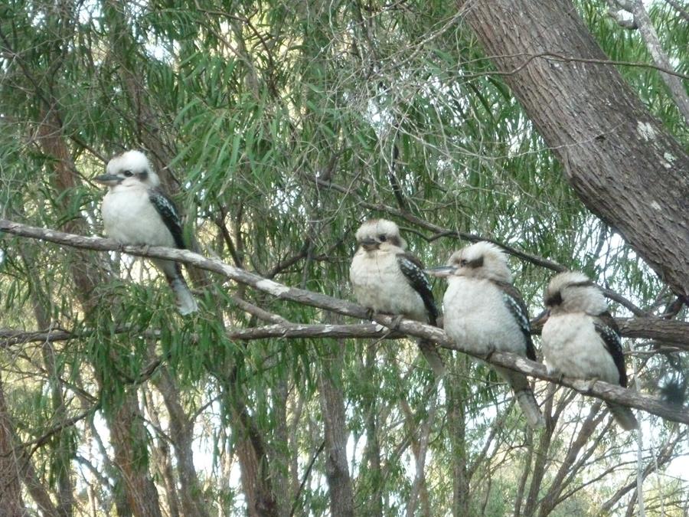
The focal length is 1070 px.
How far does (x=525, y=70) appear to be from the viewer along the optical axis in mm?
3355

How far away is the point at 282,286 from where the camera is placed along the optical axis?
3.44 m

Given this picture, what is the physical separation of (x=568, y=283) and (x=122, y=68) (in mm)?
2406

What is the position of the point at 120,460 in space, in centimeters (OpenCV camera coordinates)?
(-119, 107, 571)

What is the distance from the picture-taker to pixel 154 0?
4723 millimetres

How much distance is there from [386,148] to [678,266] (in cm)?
126

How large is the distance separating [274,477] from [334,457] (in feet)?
1.11

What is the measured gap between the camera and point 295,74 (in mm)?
4297

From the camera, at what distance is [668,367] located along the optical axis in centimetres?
428

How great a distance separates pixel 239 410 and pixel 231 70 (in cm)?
152

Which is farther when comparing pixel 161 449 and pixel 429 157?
pixel 161 449

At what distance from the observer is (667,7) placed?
207 inches

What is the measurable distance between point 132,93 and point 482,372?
7.21 ft

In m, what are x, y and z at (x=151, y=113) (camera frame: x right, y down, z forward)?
(-0.91, -0.69, 5.11)

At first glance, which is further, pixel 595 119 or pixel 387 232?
pixel 387 232

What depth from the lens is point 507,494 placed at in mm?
7602

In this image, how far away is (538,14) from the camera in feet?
11.1

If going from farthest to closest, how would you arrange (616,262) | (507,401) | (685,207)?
(507,401), (616,262), (685,207)

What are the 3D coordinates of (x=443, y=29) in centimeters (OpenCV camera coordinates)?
(29, -67, 312)

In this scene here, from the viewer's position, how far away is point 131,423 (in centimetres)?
536

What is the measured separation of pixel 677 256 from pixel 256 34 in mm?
2334

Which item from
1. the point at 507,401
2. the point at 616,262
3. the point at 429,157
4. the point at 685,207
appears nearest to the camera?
the point at 685,207

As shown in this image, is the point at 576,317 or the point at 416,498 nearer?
the point at 576,317
